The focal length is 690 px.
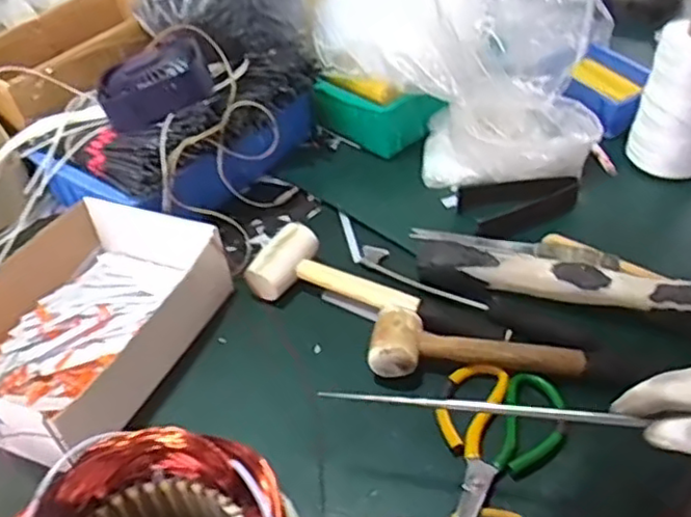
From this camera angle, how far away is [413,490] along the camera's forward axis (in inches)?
20.96

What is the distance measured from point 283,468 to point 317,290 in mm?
193

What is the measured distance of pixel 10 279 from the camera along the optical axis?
67.9 centimetres

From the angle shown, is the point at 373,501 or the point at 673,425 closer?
the point at 673,425

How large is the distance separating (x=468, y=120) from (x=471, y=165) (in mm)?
52

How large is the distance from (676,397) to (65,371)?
49.7 centimetres

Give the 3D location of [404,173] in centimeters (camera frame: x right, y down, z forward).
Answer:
(7.4, -10.5, 85.1)

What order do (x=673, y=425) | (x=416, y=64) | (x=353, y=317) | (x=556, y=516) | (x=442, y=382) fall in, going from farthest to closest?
(x=416, y=64)
(x=353, y=317)
(x=442, y=382)
(x=556, y=516)
(x=673, y=425)

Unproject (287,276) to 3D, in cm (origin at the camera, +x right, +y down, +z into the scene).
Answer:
(-5.8, 1.8, 68.8)

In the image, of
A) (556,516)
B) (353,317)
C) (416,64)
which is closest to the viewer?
(556,516)

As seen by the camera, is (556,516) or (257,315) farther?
(257,315)

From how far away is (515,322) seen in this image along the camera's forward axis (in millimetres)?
634

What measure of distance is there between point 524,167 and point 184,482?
52.5 cm

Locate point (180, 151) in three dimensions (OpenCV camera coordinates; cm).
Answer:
(-17.1, -11.1, 71.6)

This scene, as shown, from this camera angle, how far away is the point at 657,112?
775mm

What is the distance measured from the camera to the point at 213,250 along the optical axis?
68.2cm

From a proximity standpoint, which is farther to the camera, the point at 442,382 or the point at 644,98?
the point at 644,98

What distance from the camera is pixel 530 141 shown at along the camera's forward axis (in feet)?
2.808

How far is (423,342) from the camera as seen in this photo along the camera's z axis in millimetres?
609

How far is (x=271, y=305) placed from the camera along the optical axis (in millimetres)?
696

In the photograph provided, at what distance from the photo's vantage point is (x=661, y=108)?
76.7 cm

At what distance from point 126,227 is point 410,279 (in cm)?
31.5

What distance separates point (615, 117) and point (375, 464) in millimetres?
547
